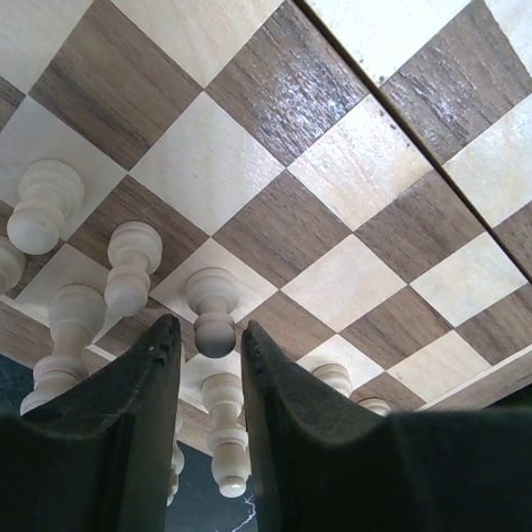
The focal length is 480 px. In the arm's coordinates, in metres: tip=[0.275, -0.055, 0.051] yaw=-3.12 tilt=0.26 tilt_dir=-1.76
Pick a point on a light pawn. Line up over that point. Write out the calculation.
Light pawn: pixel (212, 297)
Going straight down, the gripper lands at: (208, 327)
Error right in the picture ~ 0.001 m
Error up in the picture ~ 0.008 m
Picture right, in the arm's axes = (cos(yaw), sin(yaw)) = (cos(-3.12), sin(-3.12)) = (-1.000, -0.022)
Picture up, in the arm's axes = (-sin(yaw), cos(yaw)) = (0.022, -1.000)
Move = error right * picture right + error up * picture up = 0.001 * (-1.000, -0.022) + 0.008 * (0.022, -1.000) = (-0.001, -0.008) m
Target = tip + move = (0.275, -0.055) + (-0.001, -0.008) = (0.274, -0.063) m
Distance to move = sqrt((-0.001)**2 + (-0.008)**2) = 0.008 m
Lined up already (within 0.02 m)? 0.008 < 0.02, so yes
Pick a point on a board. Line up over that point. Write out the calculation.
Board: pixel (288, 212)
Going straight down, the gripper lands at: (208, 327)
Error right in the picture ~ 0.024 m
Error up in the picture ~ 0.034 m
Picture right, in the arm's axes = (cos(yaw), sin(yaw)) = (cos(-3.12), sin(-3.12)) = (-1.000, -0.022)
Picture up, in the arm's axes = (-sin(yaw), cos(yaw)) = (0.022, -1.000)
Move = error right * picture right + error up * picture up = 0.024 * (-1.000, -0.022) + 0.034 * (0.022, -1.000) = (-0.023, -0.035) m
Target = tip + move = (0.275, -0.055) + (-0.023, -0.035) = (0.252, -0.090) m
Distance to move = sqrt((-0.023)**2 + (-0.035)**2) = 0.042 m
Lined up already (within 0.02 m)? 0.042 >= 0.02, so no
